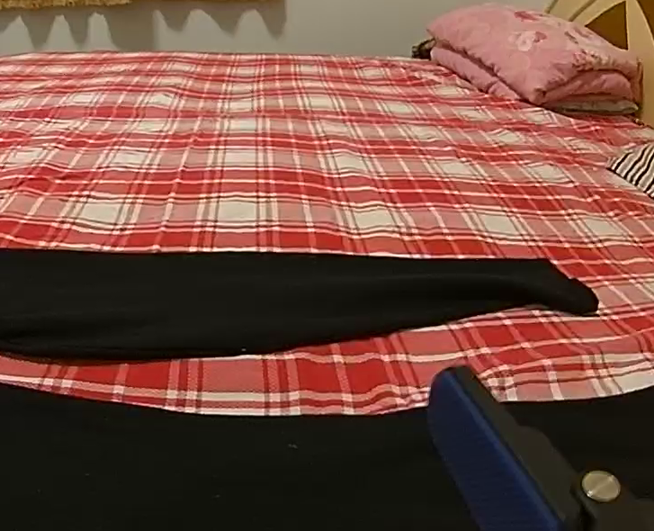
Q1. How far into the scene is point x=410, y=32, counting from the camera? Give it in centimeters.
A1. The camera is 237.7 centimeters from point x=410, y=32.

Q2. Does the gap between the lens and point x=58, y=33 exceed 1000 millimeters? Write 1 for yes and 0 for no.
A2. 1

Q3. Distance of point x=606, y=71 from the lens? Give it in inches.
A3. I'd estimate 48.1 inches.

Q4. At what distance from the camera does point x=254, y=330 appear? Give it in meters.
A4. Maybe 0.445 meters.

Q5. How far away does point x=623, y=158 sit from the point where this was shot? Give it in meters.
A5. Its depth is about 0.900 meters.

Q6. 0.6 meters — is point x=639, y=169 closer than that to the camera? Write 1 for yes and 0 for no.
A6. 0

